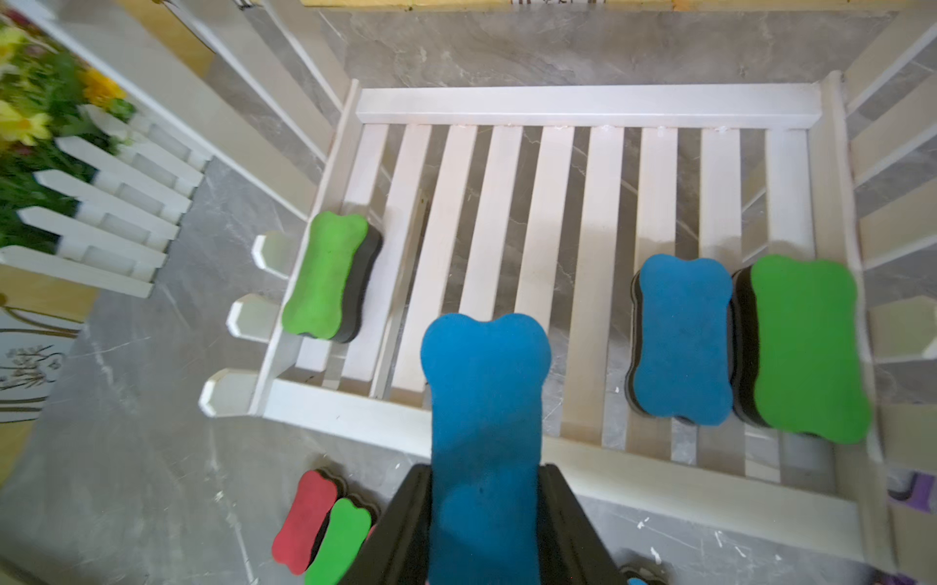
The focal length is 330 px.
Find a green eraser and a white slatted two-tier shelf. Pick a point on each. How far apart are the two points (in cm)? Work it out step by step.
Green eraser: at (325, 274), depth ≈ 18.3 cm
White slatted two-tier shelf: at (588, 107), depth ≈ 20.2 cm
Offset in the image plane ≈ 18.1 cm
Depth offset = 20.2 - 18.3 = 1.9 cm
Distance = √(offset in the image plane² + depth offset²) = √(18.1² + 1.9²) = 18.2 cm
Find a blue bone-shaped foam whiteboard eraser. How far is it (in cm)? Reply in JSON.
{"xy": [486, 384], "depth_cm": 9.3}
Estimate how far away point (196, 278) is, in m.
0.385
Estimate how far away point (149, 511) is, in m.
0.326
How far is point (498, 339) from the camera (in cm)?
9.6
